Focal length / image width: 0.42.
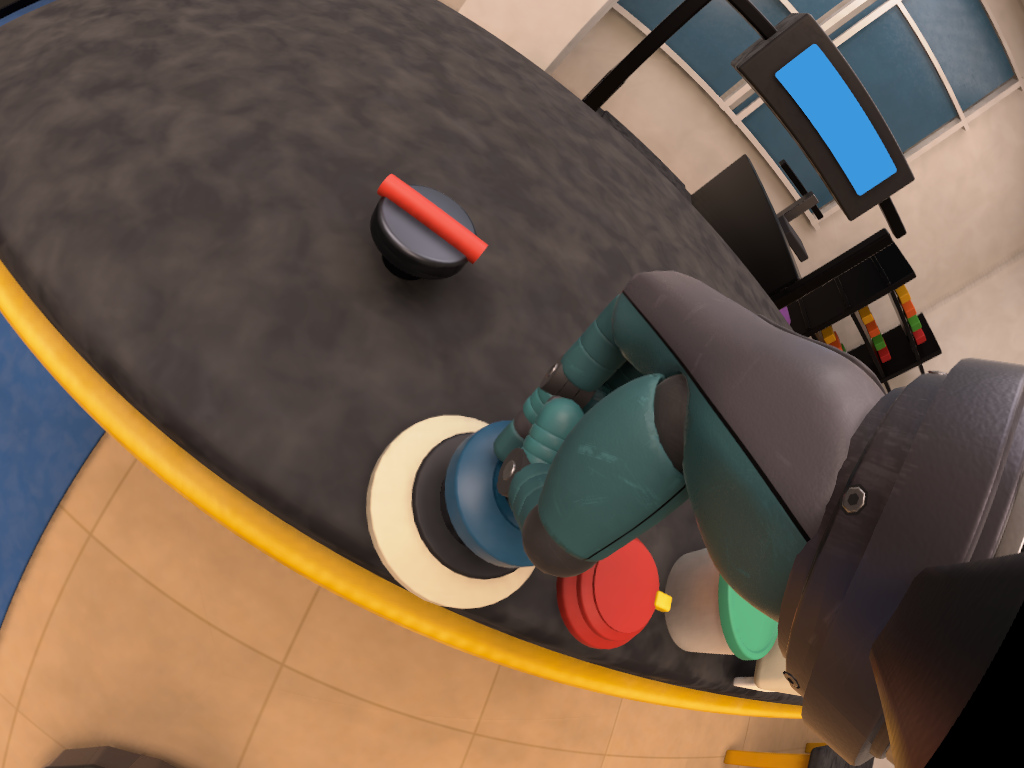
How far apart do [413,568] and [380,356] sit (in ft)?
0.40

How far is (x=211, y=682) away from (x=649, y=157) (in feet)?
10.12

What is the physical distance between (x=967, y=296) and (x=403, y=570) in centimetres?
529.0

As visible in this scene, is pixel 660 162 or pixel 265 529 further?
pixel 660 162

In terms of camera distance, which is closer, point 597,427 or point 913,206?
point 597,427

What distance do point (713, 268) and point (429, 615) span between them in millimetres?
655

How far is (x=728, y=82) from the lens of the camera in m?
2.41

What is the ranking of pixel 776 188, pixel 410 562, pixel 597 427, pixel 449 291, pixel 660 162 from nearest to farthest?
pixel 597 427 → pixel 410 562 → pixel 449 291 → pixel 660 162 → pixel 776 188

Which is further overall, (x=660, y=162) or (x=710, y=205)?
(x=660, y=162)

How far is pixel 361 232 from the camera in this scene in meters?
0.27

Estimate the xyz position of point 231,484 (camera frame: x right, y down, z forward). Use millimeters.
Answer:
(-151, 54, 191)

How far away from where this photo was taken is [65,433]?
0.56 m

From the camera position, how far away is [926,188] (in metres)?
2.20

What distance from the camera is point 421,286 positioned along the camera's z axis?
28.0cm

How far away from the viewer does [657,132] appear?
3.00m

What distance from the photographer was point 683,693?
320 millimetres

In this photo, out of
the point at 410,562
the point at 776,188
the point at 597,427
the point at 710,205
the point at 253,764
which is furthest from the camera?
the point at 776,188

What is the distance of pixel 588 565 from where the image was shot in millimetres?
101

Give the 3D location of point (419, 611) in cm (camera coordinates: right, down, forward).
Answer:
(-5.7, 14.1, 23.6)

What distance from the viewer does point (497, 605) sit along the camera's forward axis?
0.22 m

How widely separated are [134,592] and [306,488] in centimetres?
84.5

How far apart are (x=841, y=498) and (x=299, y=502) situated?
0.21 metres

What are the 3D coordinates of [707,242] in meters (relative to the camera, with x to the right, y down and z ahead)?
(0.352, -0.255, 0.686)
